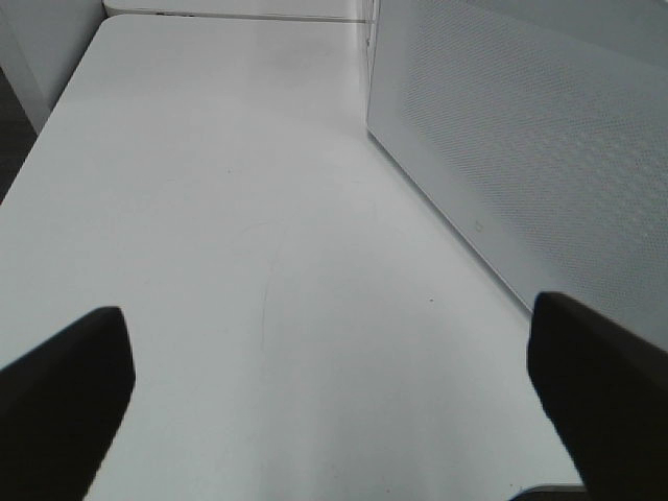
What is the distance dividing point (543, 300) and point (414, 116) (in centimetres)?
36.5

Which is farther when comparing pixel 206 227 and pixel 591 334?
pixel 206 227

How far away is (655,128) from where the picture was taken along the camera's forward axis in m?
0.266

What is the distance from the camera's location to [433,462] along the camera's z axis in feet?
1.126

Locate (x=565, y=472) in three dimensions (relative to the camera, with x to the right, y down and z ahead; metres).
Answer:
(0.154, 0.161, 0.343)

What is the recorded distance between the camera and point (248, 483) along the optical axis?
13.02 inches

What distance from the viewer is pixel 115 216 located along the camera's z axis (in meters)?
0.471

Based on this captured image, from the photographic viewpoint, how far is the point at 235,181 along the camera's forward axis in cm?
50.5

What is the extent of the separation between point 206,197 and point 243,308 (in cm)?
13.0

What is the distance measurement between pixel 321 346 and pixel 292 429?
65 millimetres

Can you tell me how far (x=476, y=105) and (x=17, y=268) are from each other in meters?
0.391

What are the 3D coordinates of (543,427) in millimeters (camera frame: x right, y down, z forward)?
(147, 139, 361)

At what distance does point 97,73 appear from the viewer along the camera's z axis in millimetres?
609

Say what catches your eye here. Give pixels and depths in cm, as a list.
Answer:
- white dotted microwave panel [543, 137]: 33.7 cm

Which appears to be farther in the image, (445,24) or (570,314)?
(445,24)

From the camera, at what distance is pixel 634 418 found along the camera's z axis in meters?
0.086

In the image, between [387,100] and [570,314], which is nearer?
[570,314]

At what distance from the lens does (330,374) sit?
1.245 ft
